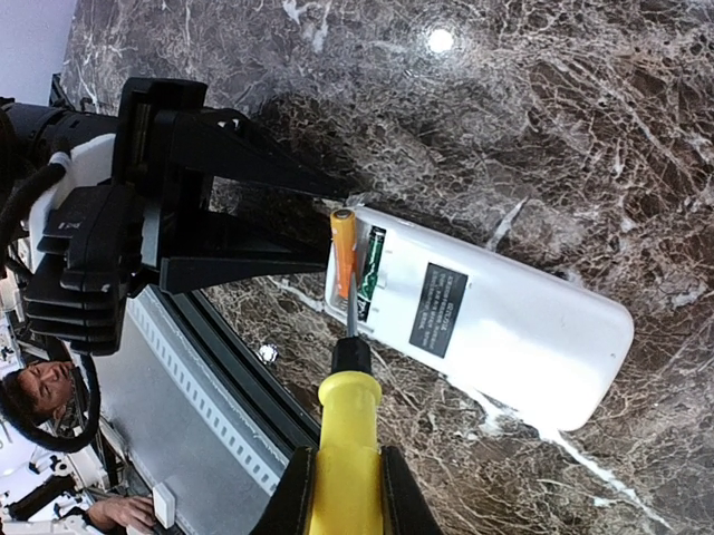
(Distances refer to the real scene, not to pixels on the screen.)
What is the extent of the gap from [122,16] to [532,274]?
41.5 centimetres

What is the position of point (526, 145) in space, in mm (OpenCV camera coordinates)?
(68, -47, 129)

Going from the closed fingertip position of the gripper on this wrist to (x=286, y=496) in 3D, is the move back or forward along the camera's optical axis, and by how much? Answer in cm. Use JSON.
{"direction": "back", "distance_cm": 2.6}

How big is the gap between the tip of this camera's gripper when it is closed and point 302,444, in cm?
17.1

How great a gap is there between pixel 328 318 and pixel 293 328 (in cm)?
2.9

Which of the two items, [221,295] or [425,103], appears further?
[221,295]

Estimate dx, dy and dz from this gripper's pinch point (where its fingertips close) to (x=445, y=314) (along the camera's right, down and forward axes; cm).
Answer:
(3.8, -3.4, 5.2)

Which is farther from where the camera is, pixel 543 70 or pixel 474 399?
pixel 474 399

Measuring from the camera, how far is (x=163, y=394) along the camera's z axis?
0.364 meters

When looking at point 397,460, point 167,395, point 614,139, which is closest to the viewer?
point 397,460

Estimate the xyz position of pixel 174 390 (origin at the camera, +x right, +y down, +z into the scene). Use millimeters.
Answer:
(-172, 122, 343)

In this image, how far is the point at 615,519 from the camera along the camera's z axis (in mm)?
130

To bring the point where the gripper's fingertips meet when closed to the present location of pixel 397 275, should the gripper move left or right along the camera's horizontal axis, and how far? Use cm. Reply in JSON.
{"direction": "right", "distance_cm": 2.0}

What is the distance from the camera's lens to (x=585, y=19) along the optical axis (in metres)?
0.101

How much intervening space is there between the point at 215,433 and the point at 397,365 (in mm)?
220

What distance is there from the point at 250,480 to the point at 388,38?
0.350m

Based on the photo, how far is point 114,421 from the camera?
1.810 ft

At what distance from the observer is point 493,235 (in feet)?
0.475

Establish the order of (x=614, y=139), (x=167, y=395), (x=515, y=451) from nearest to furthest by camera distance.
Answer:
(x=614, y=139), (x=515, y=451), (x=167, y=395)

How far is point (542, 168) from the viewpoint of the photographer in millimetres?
127

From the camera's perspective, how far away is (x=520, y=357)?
0.427 feet

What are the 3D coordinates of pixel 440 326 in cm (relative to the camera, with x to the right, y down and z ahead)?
(3.7, 2.3, 14.7)

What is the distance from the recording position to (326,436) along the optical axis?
9.3cm

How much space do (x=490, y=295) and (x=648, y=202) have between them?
7.1 centimetres

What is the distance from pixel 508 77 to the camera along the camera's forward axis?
0.411 feet

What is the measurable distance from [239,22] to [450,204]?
169 millimetres

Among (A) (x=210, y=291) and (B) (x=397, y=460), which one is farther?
(A) (x=210, y=291)
